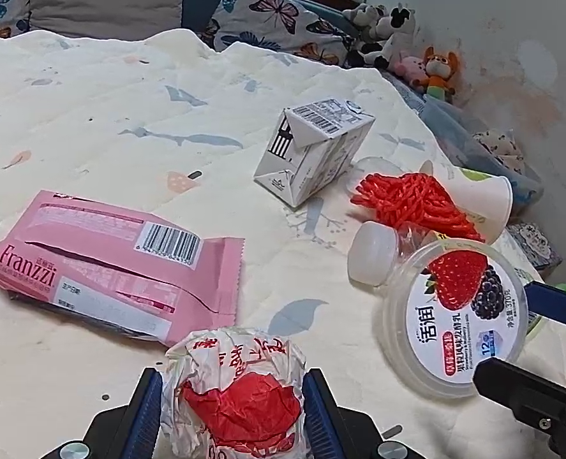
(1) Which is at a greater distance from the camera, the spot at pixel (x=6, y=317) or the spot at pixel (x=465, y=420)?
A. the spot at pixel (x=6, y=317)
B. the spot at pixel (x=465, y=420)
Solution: B. the spot at pixel (x=465, y=420)
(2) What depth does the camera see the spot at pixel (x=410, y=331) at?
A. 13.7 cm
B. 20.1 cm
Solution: B. 20.1 cm
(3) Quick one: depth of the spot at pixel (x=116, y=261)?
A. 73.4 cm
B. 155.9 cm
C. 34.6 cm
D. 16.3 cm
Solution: D. 16.3 cm
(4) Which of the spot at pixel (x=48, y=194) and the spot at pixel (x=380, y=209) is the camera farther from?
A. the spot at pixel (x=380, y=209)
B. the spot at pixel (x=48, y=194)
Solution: A. the spot at pixel (x=380, y=209)
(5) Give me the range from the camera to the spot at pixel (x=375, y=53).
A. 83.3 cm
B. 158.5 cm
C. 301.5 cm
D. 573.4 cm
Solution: B. 158.5 cm
